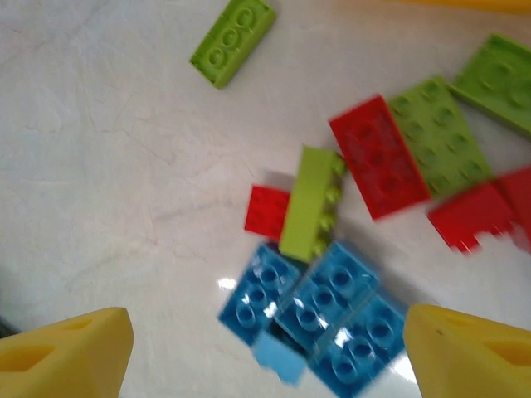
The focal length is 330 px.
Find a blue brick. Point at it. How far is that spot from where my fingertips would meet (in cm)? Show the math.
Where the fingertips would meet: at (266, 323), depth ≈ 9.3 cm
Blue brick: at (271, 274), depth ≈ 20.8 cm
Ahead = object depth - fingertip depth = 20.8 - 9.3 = 11.5 cm
Right of the fingertips ≈ 0.5 cm
Down from the fingertips ≈ 1.2 cm
Distance = sqrt(ahead^2 + right^2 + down^2) = sqrt(11.5^2 + 0.5^2 + 1.2^2) = 11.6 cm
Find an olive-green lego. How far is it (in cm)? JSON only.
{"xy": [449, 157], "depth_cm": 17.4}
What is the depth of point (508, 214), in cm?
14.7
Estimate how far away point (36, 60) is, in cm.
33.0
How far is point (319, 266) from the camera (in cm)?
19.2
